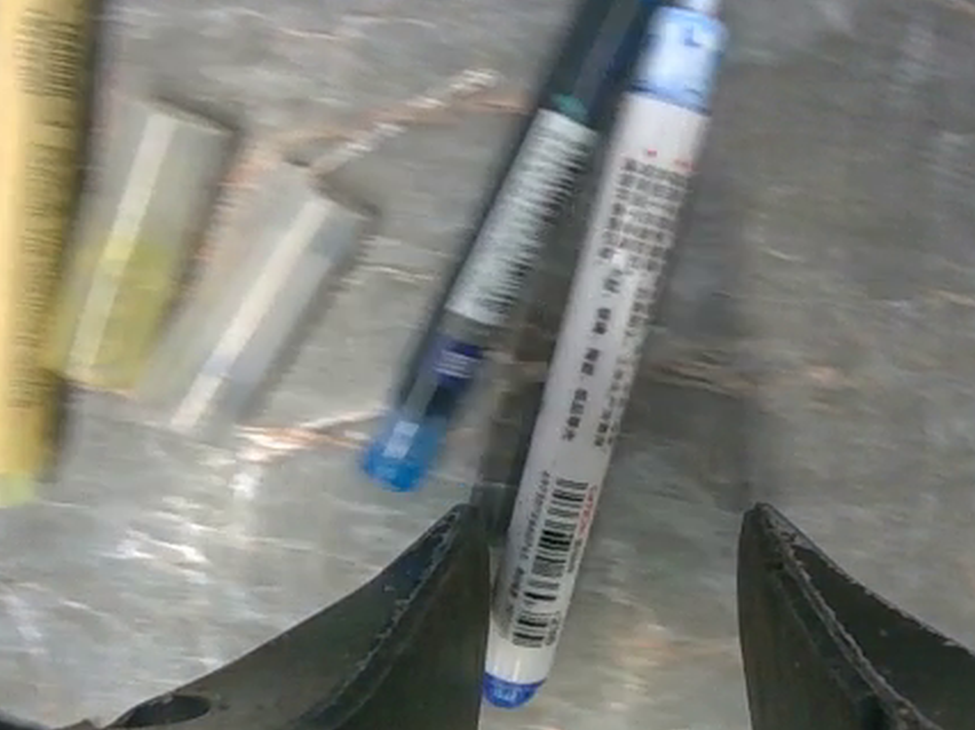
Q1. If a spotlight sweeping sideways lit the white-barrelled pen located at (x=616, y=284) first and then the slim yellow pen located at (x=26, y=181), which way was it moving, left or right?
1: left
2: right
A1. 1

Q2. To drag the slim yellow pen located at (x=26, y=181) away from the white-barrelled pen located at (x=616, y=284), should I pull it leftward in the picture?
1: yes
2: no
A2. 1

